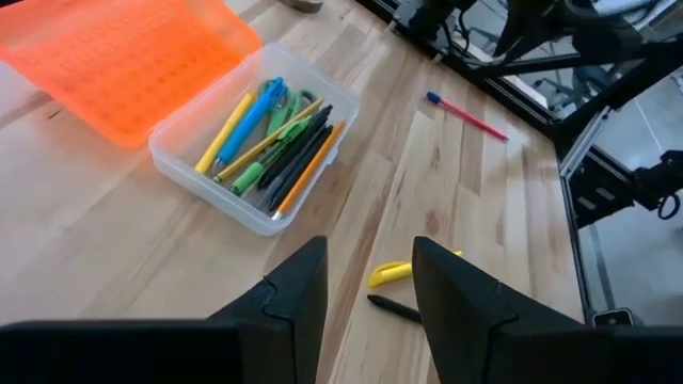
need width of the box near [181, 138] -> approximately 13.6 cm
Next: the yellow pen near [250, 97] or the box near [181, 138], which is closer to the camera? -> the box
